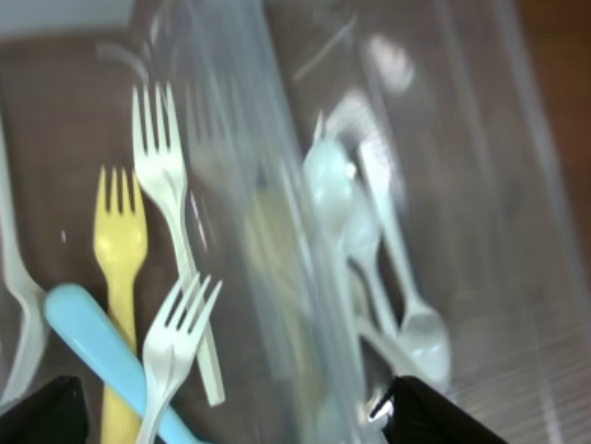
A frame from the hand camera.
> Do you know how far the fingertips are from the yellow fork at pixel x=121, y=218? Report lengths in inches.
6.5
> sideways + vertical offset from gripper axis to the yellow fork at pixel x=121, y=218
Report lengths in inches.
2.3 left and 1.3 down
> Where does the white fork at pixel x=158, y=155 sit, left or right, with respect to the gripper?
left
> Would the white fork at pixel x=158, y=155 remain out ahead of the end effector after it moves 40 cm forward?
No.
